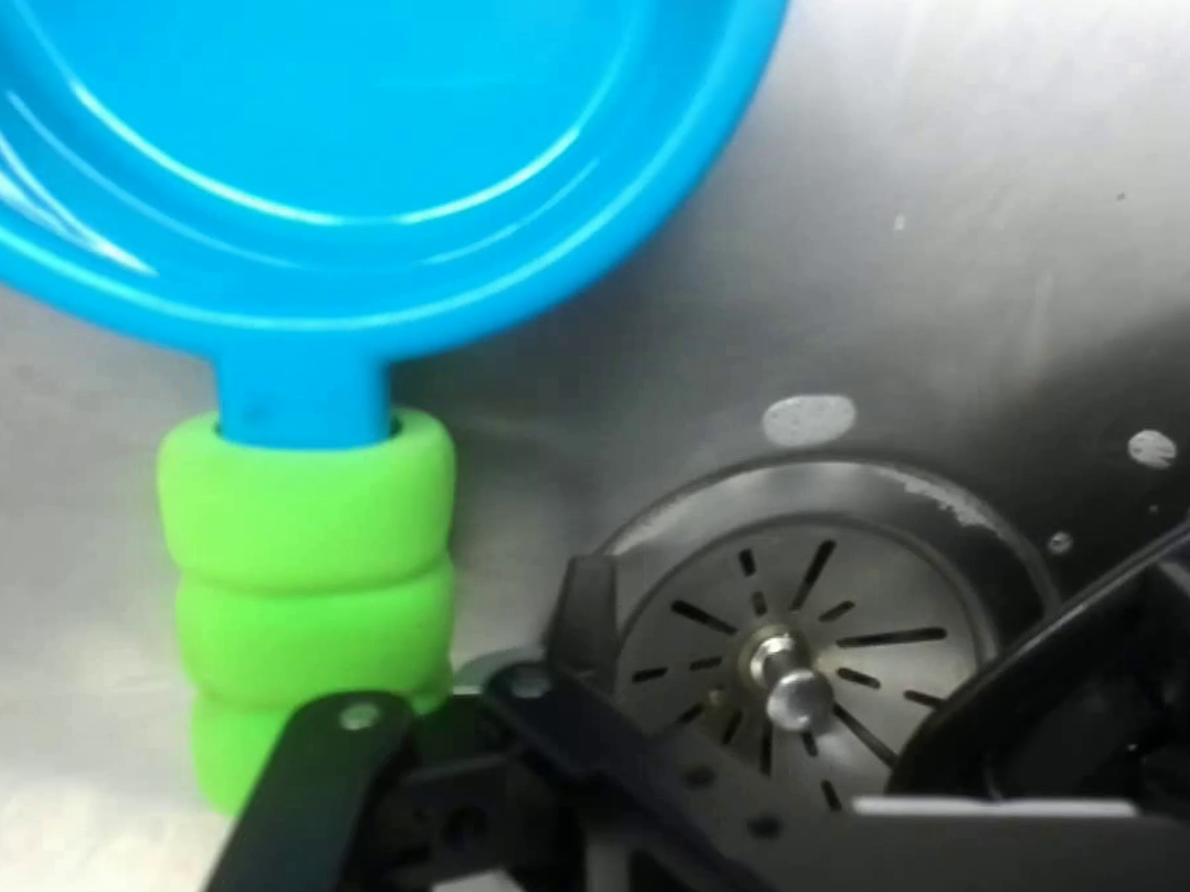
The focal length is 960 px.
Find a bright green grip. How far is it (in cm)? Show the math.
Location: (306, 532)
Opposite edges: (178, 613), (451, 609)
Apparent size = √((451 - 178)² + (613 - 609)²) = 273 px
Actual size ≈ 3.6 cm
Distance = focal length × actual size / apparent size = 960 × 3.6 / 273 = 12.7 cm
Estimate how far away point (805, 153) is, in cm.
15.2
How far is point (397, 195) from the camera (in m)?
0.140
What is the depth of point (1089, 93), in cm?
15.6
